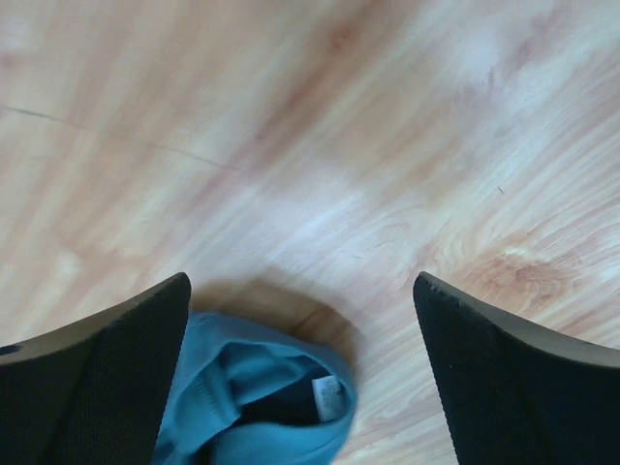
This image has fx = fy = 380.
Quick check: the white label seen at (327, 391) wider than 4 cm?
no
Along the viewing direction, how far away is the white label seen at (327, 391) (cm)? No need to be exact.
22 cm
